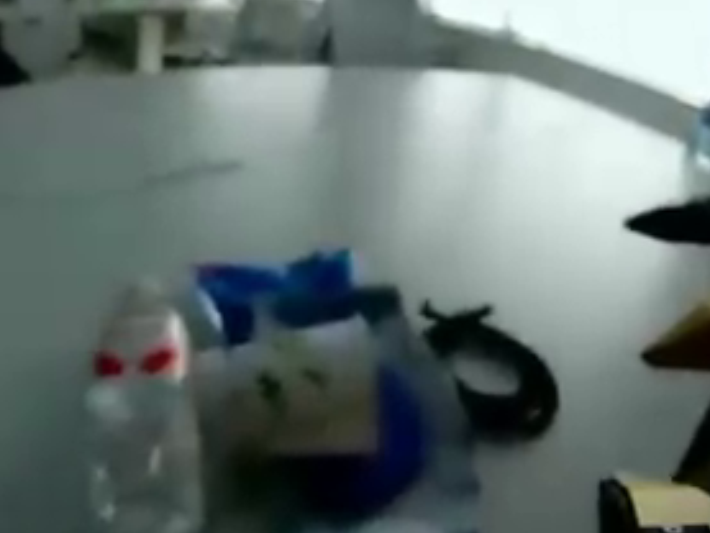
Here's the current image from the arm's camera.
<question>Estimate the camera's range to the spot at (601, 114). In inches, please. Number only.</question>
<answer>69.0</answer>
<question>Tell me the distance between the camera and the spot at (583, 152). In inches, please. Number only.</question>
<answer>43.4</answer>
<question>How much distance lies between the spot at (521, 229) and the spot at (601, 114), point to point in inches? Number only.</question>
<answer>55.1</answer>
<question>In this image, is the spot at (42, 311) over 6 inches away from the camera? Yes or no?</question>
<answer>yes</answer>
